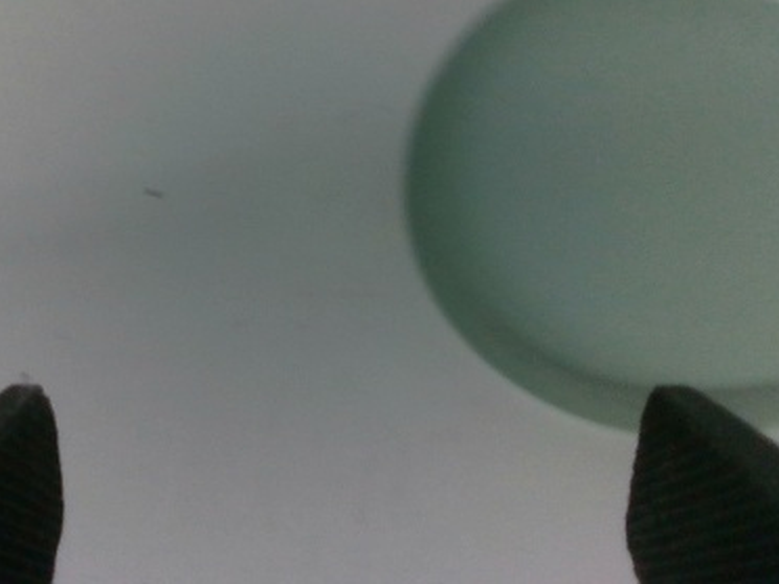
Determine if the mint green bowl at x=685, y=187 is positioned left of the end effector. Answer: No.
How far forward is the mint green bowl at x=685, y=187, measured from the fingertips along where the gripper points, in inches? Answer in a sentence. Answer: The approach-axis offset between the TCP and the mint green bowl at x=685, y=187 is 8.6 inches.
